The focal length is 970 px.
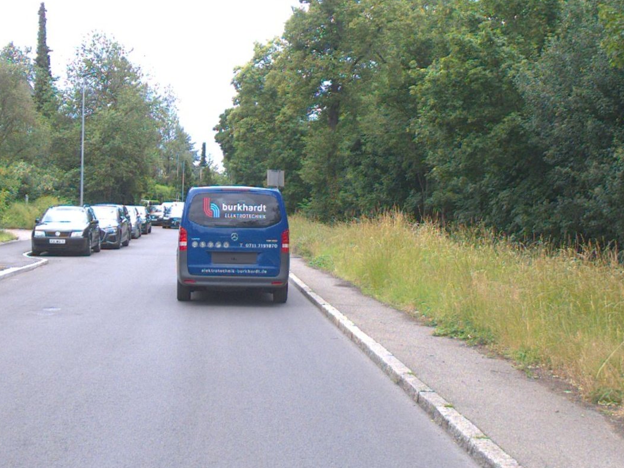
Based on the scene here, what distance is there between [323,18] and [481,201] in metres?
11.1

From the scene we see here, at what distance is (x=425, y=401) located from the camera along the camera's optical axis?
7892 millimetres

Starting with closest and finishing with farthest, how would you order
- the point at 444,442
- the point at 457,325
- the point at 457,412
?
the point at 444,442
the point at 457,412
the point at 457,325

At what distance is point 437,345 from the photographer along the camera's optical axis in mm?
10988

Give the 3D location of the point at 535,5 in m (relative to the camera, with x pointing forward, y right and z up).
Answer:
(30.85, 7.05, 6.87)

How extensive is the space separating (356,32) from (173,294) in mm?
28307

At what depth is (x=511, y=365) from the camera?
955cm

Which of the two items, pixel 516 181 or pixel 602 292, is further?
pixel 516 181

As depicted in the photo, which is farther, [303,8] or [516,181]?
[303,8]

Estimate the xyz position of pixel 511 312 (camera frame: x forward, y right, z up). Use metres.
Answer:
(10.61, 2.15, -0.81)

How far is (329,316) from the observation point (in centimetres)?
1432

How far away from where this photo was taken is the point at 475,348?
1075cm

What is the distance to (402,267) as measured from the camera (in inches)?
742

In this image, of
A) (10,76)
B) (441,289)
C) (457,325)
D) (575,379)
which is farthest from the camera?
(10,76)

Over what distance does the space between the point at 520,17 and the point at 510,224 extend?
23.3 feet

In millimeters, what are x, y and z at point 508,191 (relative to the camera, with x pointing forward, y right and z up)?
(34912, 7003, 1461)

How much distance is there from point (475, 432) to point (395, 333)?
208 inches

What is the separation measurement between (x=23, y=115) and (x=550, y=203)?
29933 mm

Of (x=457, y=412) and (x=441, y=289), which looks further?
(x=441, y=289)

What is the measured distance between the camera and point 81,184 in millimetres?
68700

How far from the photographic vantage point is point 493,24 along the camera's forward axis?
32792 mm

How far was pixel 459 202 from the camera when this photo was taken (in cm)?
4810

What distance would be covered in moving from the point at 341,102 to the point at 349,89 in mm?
1722
